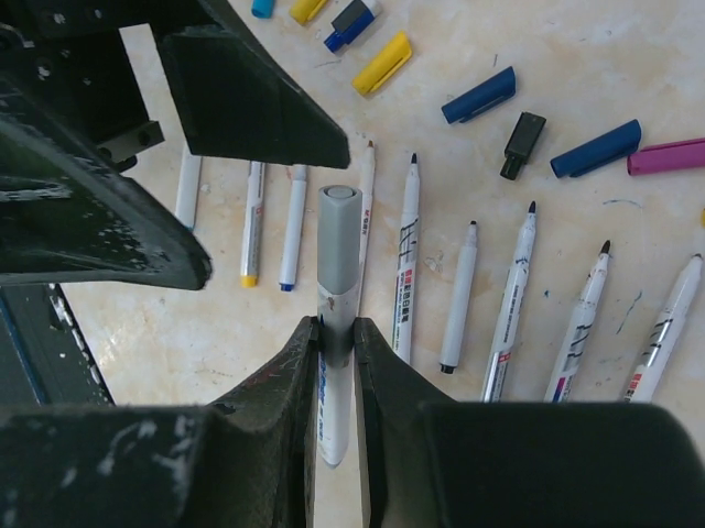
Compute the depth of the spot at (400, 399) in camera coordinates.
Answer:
Maybe 8.0 cm.
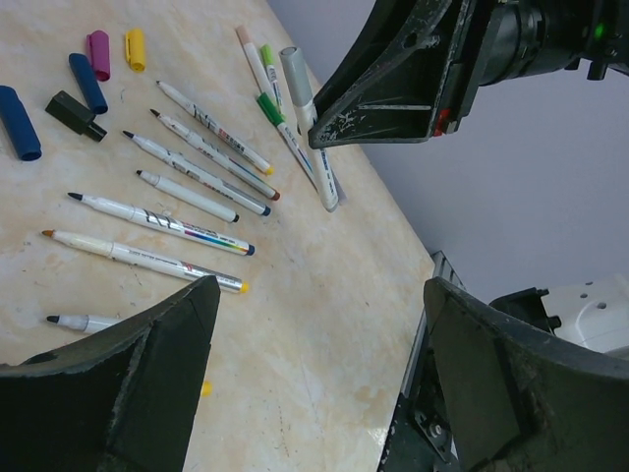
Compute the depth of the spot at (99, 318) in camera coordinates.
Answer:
Maybe 19.6 cm.
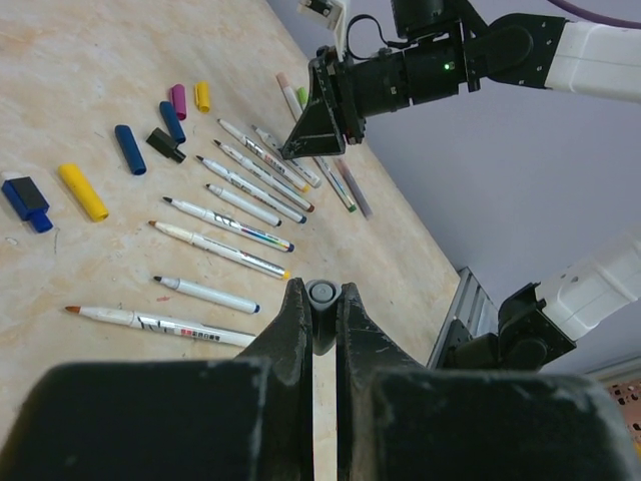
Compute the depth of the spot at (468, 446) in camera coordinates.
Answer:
Maybe 3.0 cm.
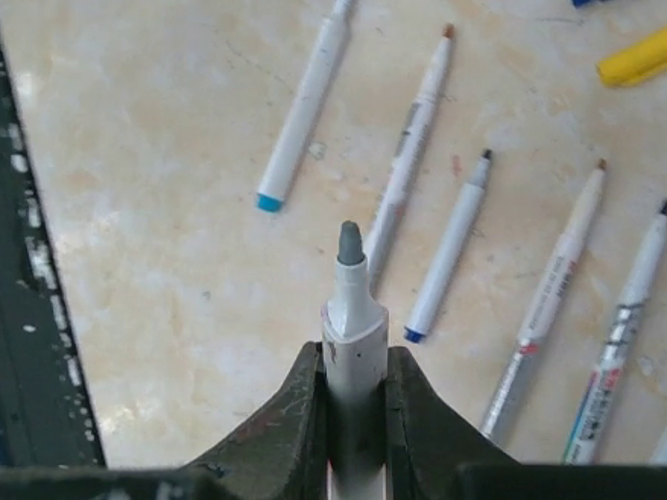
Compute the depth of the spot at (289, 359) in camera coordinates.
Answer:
Maybe 28.1 cm.
